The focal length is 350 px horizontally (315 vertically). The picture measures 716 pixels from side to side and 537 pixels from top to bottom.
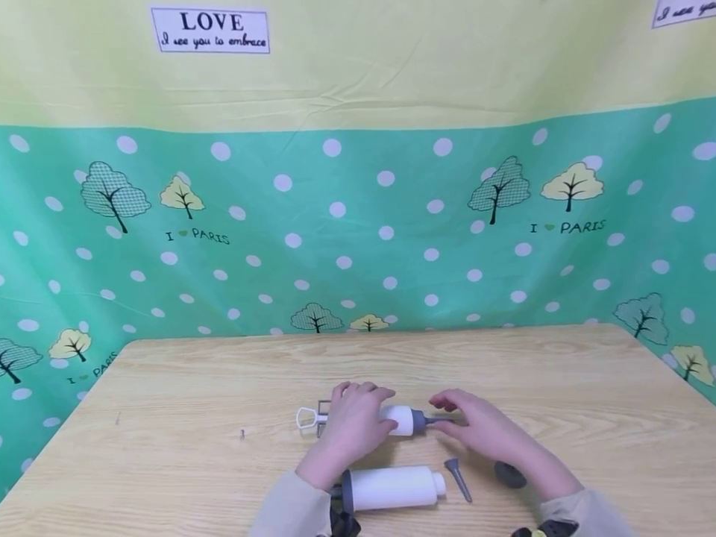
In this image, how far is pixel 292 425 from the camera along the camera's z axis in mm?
519

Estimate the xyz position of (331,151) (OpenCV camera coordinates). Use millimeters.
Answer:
(-39, -189, 504)

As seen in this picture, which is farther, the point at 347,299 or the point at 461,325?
the point at 461,325

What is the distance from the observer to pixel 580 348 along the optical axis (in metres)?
0.668

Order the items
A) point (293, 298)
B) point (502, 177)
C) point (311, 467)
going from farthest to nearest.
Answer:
point (293, 298), point (502, 177), point (311, 467)

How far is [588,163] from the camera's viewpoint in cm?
55.1

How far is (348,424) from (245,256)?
0.338 m

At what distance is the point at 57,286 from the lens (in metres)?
0.554

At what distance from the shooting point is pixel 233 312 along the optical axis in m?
0.670

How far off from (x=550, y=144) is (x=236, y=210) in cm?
48.8

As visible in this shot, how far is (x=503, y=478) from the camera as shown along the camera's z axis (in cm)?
45.6

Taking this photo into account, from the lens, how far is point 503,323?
2.368ft

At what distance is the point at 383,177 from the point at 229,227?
0.259m

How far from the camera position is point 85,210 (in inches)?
20.51

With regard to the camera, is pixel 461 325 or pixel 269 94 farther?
pixel 461 325

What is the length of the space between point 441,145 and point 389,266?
22.7cm

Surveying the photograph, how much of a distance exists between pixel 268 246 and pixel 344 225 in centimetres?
13.1

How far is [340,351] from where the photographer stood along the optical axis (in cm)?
66.0

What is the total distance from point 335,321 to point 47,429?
23.53 inches

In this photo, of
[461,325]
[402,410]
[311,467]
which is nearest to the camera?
[311,467]

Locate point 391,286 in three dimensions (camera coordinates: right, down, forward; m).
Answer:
(0.058, 0.035, 0.633)

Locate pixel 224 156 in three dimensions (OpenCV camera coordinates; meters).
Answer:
(-0.188, -0.174, 0.474)

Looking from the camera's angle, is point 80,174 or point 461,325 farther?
point 461,325
